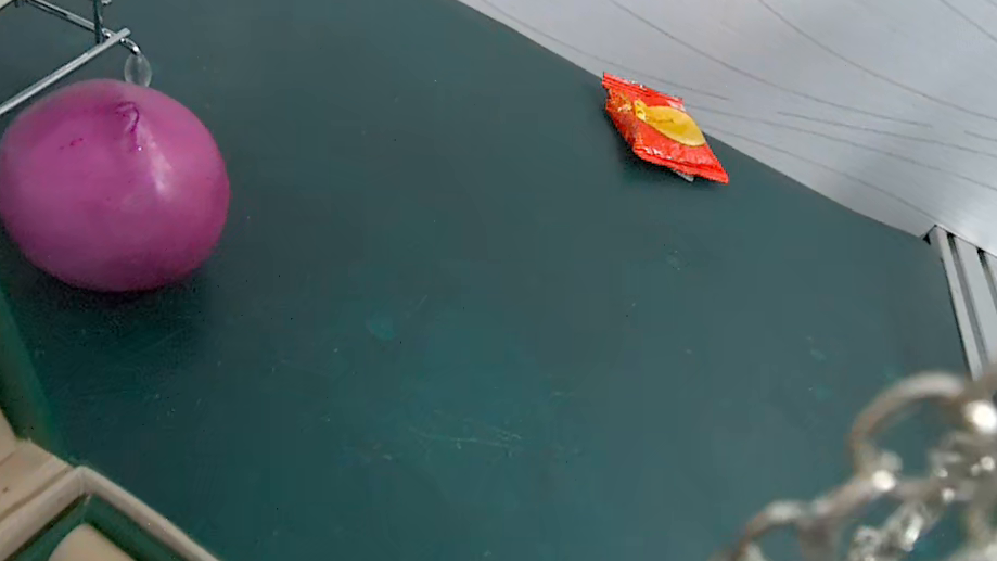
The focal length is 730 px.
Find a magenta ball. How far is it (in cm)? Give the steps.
Position in the image: (109, 161)
Endpoints: (85, 287), (137, 85)
Apparent size = sqrt((137 - 85)^2 + (287 - 85)^2) = 209 px
Actual size: about 7.0 cm
Distance from the camera = focal length * actual size / apparent size = 730 * 7.0 / 209 = 24.4 cm
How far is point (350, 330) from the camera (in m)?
0.330
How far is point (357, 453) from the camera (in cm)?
28.7
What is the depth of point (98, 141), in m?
0.248
